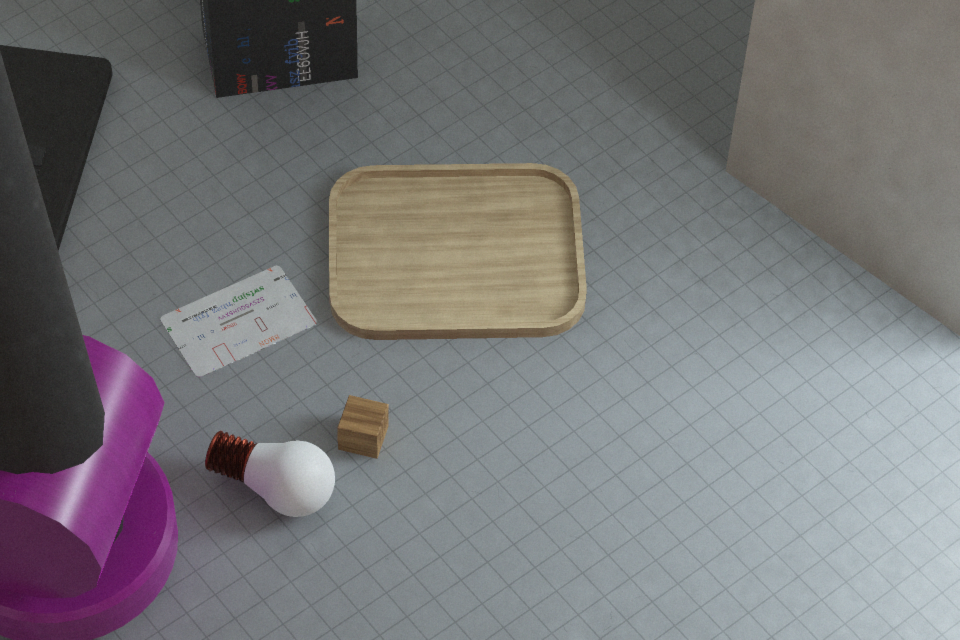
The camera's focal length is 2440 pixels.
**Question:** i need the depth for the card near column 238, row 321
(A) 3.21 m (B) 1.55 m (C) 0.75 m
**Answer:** B

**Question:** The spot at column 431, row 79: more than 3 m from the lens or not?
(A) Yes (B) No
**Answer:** B

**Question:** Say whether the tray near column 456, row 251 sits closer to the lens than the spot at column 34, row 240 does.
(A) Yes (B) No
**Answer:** B

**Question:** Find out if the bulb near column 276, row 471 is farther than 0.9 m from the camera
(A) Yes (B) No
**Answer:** A

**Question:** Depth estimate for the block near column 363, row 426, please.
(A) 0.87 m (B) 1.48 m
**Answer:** B

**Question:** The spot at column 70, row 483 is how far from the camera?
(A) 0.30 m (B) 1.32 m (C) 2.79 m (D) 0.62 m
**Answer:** B

